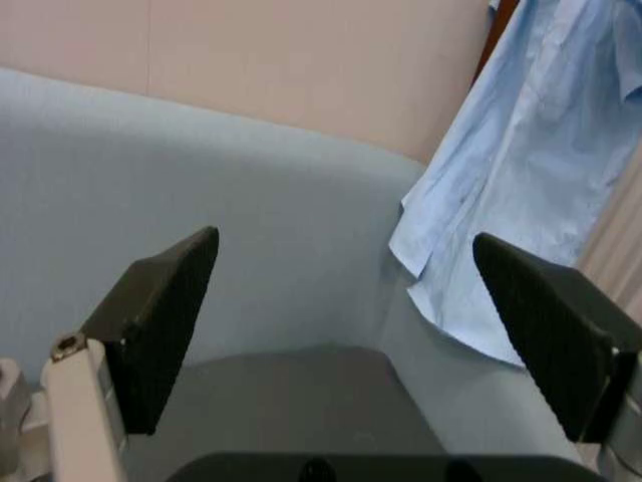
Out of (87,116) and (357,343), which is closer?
(87,116)

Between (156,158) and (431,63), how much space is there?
0.616m

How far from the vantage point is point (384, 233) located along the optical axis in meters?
0.752

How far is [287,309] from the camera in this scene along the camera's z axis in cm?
73.3

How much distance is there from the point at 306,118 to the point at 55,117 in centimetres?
42.7

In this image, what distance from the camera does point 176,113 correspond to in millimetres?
533

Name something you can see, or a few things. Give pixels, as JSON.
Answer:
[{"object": "shirt", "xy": [522, 201]}]

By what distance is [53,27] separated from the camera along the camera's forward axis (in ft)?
1.554

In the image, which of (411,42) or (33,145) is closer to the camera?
(33,145)

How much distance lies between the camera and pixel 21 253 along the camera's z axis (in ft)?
1.653

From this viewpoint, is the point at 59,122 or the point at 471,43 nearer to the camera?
the point at 59,122

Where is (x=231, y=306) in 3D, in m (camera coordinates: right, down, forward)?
(-0.181, 0.098, 0.682)

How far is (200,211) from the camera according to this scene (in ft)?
1.933

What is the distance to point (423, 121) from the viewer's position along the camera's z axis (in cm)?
80.5

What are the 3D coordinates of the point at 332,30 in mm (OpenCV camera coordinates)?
(30, -321, 649)

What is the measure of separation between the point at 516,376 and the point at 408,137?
1.512ft

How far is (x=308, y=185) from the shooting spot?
64.9 centimetres

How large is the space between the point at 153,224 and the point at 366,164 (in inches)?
16.81
